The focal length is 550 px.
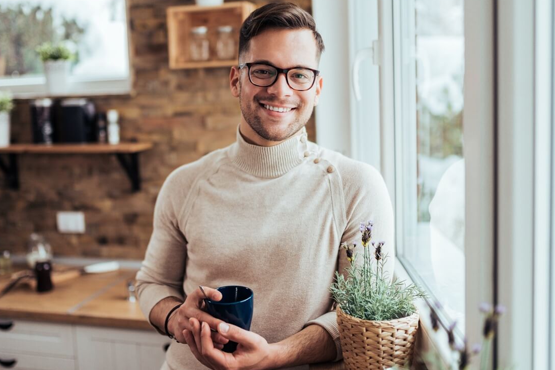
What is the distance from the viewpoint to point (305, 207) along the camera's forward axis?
1346 millimetres

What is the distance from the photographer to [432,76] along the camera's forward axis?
4.16 feet

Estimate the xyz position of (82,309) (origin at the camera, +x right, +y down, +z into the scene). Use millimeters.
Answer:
(-766, 490, 2146)

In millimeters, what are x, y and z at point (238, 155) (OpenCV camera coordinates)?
(-105, -80, 1466)

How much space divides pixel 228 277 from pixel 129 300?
3.32ft

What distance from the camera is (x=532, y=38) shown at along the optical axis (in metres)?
0.69

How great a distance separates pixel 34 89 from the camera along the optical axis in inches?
108

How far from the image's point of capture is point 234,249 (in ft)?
4.44

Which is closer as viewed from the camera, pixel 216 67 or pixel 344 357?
pixel 344 357

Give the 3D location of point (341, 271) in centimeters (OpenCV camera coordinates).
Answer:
(15, 21, 133)

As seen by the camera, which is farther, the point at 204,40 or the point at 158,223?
the point at 204,40

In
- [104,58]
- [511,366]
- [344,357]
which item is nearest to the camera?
[511,366]

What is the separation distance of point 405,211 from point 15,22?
7.32ft

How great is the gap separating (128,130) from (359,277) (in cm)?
179

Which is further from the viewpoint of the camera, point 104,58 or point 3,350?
point 104,58

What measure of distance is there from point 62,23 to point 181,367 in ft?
6.51

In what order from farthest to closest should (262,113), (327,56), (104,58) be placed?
1. (104,58)
2. (327,56)
3. (262,113)

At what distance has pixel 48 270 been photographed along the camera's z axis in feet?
7.80

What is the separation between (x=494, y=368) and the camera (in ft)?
2.51

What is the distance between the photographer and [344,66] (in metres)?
2.15

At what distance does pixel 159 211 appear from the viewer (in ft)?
5.00

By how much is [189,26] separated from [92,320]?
129 cm

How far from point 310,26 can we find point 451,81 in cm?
39
